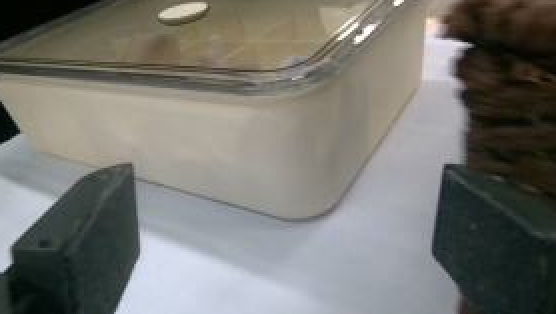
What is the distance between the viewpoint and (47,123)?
0.299 meters

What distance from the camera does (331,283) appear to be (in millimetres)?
188

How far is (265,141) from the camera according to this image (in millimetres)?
194

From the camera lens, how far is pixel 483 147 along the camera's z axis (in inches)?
3.97

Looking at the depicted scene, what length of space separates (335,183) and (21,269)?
16.6 cm

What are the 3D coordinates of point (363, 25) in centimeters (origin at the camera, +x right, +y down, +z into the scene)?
(4.0, -6.3, 21.3)

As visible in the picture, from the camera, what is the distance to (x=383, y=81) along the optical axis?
244 mm

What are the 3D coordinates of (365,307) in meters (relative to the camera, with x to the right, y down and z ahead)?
(0.035, 0.060, 0.175)

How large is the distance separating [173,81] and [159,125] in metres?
0.038

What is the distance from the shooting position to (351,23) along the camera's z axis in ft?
0.711

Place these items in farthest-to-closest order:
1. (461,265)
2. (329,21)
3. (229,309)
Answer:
(329,21) > (229,309) > (461,265)

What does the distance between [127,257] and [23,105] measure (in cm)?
26.8

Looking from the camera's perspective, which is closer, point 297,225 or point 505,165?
point 505,165

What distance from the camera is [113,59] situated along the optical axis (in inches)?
9.89

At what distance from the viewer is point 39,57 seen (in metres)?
0.287

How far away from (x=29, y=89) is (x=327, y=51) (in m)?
0.210

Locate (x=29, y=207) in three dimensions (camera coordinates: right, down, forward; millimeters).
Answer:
(-165, 33, 276)

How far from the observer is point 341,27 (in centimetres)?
22.1

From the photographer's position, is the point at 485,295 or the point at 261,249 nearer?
the point at 485,295

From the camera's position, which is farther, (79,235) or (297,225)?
(297,225)

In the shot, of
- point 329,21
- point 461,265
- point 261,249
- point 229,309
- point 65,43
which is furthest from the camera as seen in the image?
point 65,43

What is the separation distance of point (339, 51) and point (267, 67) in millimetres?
32

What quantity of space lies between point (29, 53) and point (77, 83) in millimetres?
93
